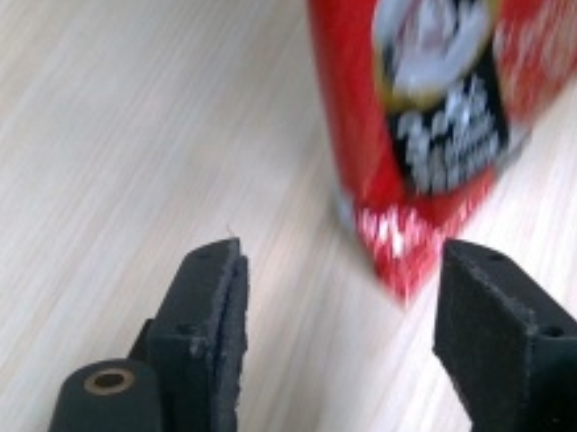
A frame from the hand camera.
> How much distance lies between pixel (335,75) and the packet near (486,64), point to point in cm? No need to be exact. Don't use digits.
four centimetres
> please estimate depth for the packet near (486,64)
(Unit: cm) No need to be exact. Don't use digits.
fourteen centimetres
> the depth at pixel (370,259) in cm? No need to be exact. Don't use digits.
sixteen centimetres
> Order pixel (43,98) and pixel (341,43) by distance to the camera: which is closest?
pixel (341,43)
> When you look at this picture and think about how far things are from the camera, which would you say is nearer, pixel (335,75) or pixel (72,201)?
pixel (335,75)
